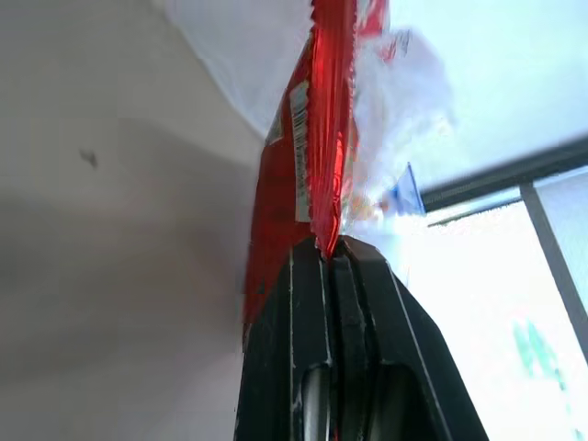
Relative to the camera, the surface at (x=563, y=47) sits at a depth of 500 millimeters.
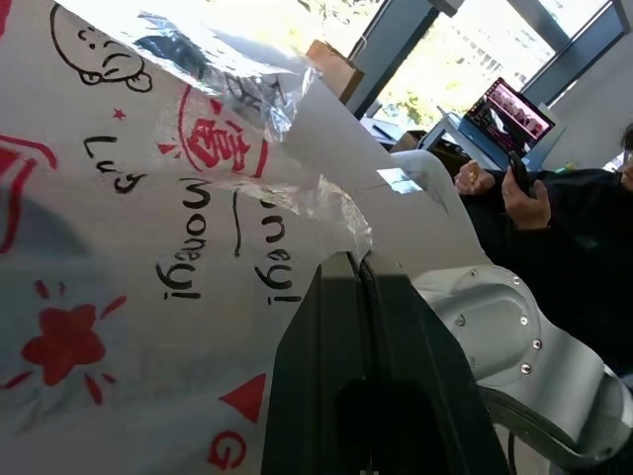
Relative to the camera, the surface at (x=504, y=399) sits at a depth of 184 millimeters.
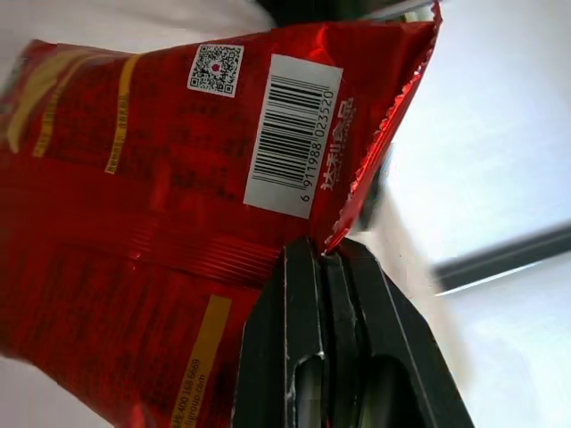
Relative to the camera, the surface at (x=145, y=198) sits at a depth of 114 millimeters.
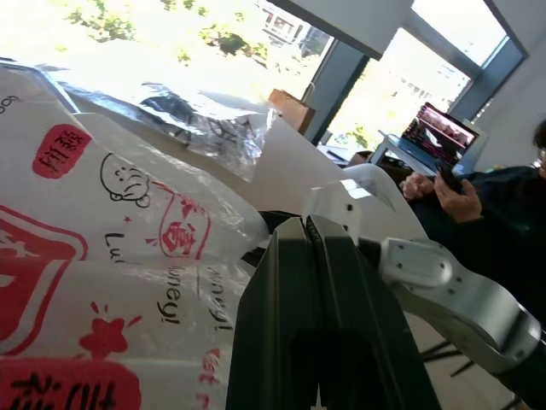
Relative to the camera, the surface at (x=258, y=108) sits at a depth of 714 millimeters.
